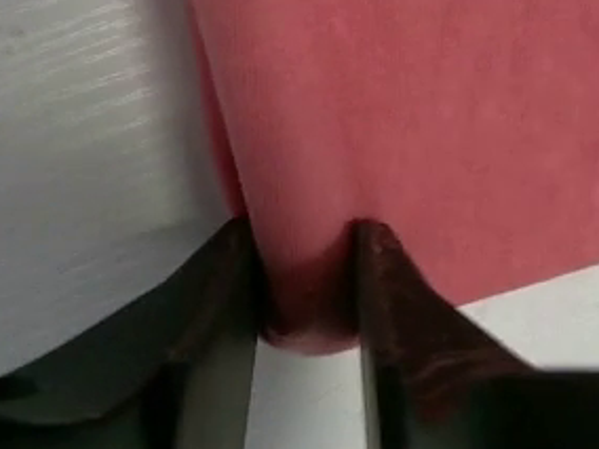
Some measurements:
Would the spot at x=549, y=32 be more than 26 centimeters from the camera in this shot? True or false? Answer: False
Can you see whether the spot at x=441, y=302 or the spot at x=302, y=260 is farther from the camera? Answer: spot at x=302, y=260
I'm trying to figure out how much farther back the spot at x=47, y=182 is than the spot at x=131, y=407. Any idea? Report lengths in centimetres. Answer: 6
Which object lies further away from the lens, the spot at x=72, y=294 or the spot at x=545, y=378? Answer: spot at x=72, y=294
Not the pixel distance, the real one: how far is the spot at x=131, y=407 from the spot at x=549, y=32? Report lengths in centimetres. Answer: 12
